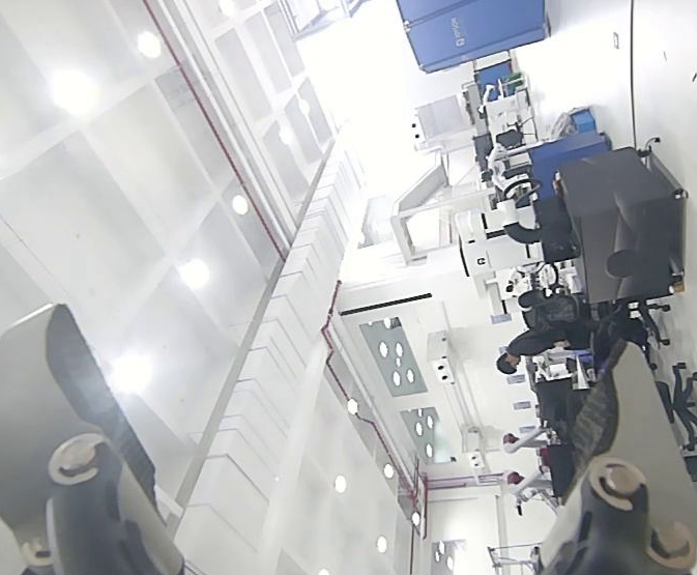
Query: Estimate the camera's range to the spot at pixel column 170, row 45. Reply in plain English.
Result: The spot at pixel column 170, row 45 appears at a camera distance of 547.1 centimeters.
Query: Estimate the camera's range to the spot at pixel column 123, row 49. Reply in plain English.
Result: The spot at pixel column 123, row 49 appears at a camera distance of 507.3 centimeters.
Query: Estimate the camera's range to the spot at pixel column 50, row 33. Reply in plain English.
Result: The spot at pixel column 50, row 33 appears at a camera distance of 432.4 centimeters.
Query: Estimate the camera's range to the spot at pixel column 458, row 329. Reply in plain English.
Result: The spot at pixel column 458, row 329 appears at a camera distance of 708.3 centimeters.
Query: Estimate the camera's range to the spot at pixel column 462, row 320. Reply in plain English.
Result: The spot at pixel column 462, row 320 appears at a camera distance of 701.5 centimeters.
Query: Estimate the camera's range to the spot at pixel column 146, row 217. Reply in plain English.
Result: The spot at pixel column 146, row 217 appears at a camera distance of 485.2 centimeters.
